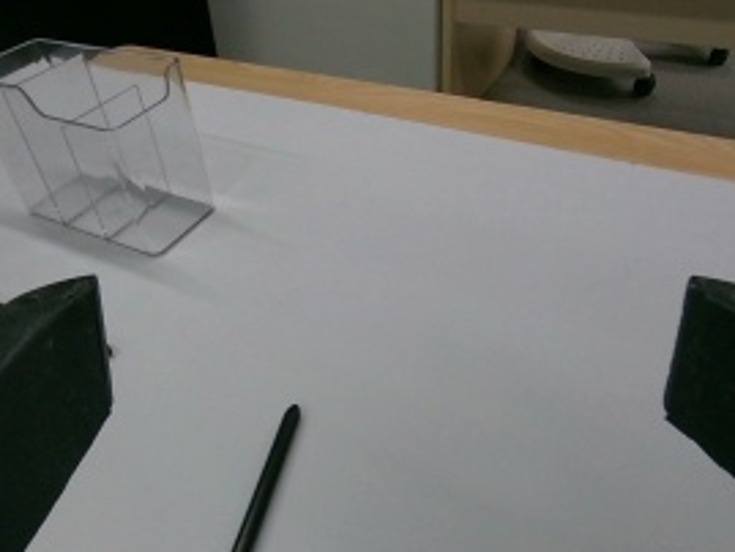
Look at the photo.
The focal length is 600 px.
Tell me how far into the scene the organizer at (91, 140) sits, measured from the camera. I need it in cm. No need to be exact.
roughly 30 centimeters
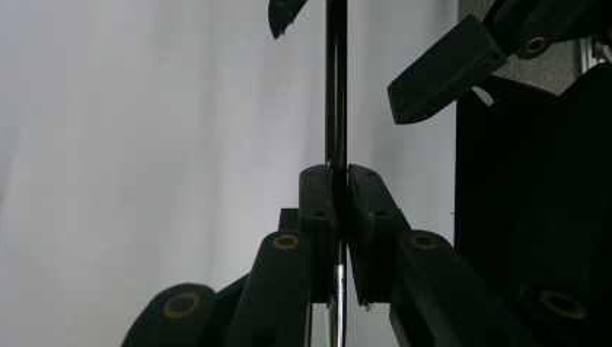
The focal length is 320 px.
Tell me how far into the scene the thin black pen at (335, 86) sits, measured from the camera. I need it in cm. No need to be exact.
roughly 9 centimeters
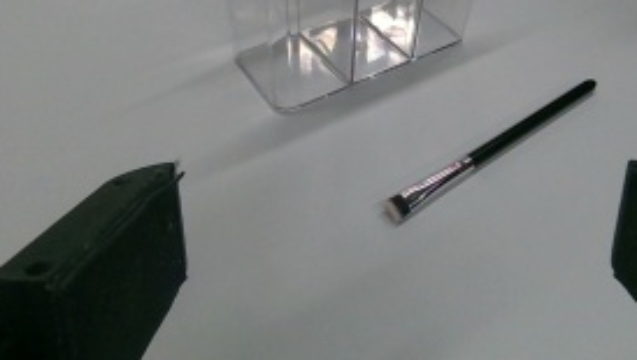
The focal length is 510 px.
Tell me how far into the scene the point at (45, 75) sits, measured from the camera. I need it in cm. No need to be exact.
roughly 28 centimeters
